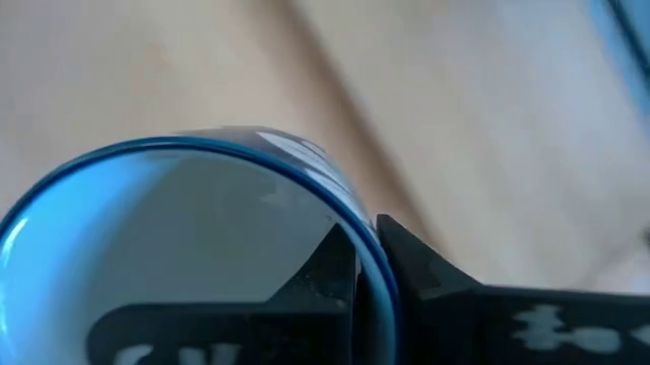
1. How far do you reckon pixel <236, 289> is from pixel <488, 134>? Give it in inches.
8.0 inches
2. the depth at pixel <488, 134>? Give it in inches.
9.4 inches
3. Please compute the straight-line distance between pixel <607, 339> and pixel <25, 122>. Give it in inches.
12.1 inches
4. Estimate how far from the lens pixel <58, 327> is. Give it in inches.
4.0 inches
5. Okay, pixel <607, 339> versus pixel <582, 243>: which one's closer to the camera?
Pixel <607, 339>
